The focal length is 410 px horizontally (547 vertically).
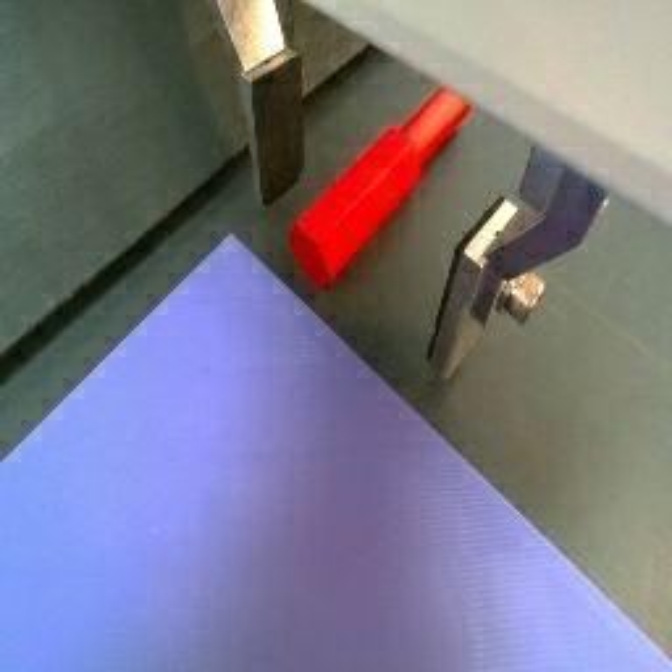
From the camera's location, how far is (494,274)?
109 millimetres

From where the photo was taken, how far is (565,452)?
12.7 cm

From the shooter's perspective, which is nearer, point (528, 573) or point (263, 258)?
point (528, 573)

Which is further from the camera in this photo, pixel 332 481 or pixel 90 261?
pixel 90 261

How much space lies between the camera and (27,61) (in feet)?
0.45

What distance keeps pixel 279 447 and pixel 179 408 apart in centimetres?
2.0

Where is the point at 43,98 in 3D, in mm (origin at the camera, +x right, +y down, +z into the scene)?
(-98, -62, 140)

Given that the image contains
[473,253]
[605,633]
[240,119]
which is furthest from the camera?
[240,119]

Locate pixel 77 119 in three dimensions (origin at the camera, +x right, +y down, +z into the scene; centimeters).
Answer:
(-9.0, -5.9, 14.5)

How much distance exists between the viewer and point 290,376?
7.9 cm

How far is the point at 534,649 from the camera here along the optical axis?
5.9cm

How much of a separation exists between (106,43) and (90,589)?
146mm

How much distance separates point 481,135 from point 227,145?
0.12 meters

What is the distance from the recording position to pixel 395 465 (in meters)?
0.07

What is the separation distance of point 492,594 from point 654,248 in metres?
0.15

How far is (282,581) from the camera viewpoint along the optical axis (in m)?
0.06

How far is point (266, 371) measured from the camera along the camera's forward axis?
80 mm

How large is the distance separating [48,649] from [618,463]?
14.6 cm

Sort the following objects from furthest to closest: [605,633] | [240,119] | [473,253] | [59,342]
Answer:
[240,119] → [59,342] → [473,253] → [605,633]

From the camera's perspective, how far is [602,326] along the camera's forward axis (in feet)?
0.48

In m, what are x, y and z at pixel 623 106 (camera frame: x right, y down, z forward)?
(0.040, -0.024, 0.055)

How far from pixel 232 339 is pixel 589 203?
77 millimetres

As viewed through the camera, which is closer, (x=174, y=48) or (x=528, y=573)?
(x=528, y=573)
